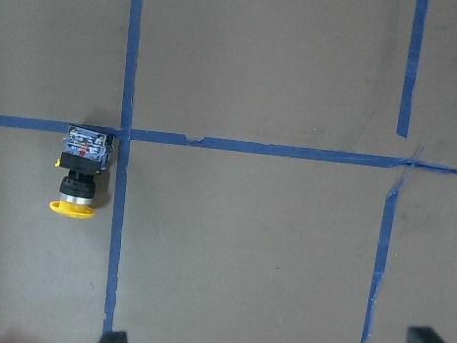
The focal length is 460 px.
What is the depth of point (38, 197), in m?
0.416
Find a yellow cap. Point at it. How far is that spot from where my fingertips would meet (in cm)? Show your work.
Where the fingertips would meet: at (264, 340), depth ≈ 16.0 cm
Yellow cap: at (83, 212), depth ≈ 39.3 cm
Forward = object depth - fingertip depth = 39.3 - 16.0 = 23.3 cm
Right of the fingertips ≈ -13.8 cm
Down from the fingertips ≈ -2.6 cm
Distance = √(forward² + right² + down²) = √(23.3² + (-13.8)² + (-2.6)²) = 27.2 cm
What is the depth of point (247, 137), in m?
0.405
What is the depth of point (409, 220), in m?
0.409
